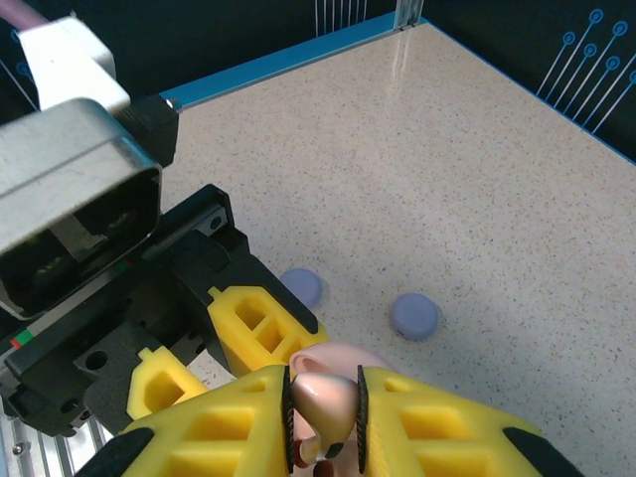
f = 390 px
1. Estimate how far from the lens the pink earbud at pixel (327, 397) is.
1) 3.9 cm
2) 8.1 cm
2
2. i need the depth for the speckled table at pixel (447, 150)
1) 109.2 cm
2) 212.2 cm
3) 56.2 cm
4) 412.6 cm
3
3. Which is the more faraway one, point (372, 190) or point (68, 438)?
1) point (68, 438)
2) point (372, 190)
2
4. Given 110 cm, is point (282, 175) nearer the camera than that?
1) Yes
2) No
1
